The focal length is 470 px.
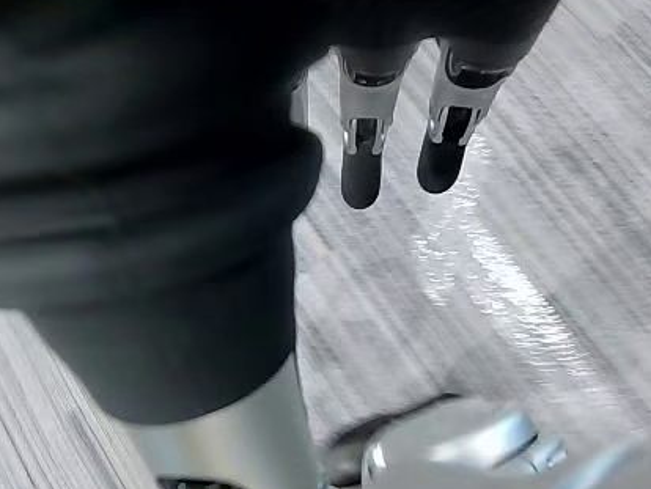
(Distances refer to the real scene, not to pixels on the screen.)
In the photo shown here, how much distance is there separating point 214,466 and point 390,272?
50.4cm

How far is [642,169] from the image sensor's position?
0.524 m

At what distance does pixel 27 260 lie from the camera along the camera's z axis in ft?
0.169

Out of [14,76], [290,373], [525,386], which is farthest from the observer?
[525,386]

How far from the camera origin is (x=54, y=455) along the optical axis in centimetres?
63.8

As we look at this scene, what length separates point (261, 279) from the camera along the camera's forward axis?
61 millimetres

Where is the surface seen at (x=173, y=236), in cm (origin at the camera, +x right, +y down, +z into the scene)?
(-1.7, -0.1, 5.2)

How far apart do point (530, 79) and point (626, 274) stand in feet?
0.797

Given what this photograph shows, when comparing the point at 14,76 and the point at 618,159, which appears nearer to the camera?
the point at 14,76

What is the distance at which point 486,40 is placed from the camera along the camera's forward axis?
6.8 centimetres

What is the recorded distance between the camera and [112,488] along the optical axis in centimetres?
60.7

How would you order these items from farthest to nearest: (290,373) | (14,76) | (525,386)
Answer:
(525,386) → (290,373) → (14,76)

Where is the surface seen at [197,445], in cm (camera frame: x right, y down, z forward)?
(-1.9, 2.9, 6.8)

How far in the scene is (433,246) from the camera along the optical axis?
558 mm

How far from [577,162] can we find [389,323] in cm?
27.8

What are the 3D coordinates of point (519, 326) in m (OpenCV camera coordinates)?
(0.215, 0.091, 0.521)

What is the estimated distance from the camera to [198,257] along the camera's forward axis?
54 mm

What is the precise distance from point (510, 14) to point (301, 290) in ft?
1.750

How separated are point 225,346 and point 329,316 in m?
0.516

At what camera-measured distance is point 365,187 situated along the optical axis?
184 millimetres

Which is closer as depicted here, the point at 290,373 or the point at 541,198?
the point at 290,373

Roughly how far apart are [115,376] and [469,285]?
0.517 meters

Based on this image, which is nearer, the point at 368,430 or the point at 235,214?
the point at 235,214
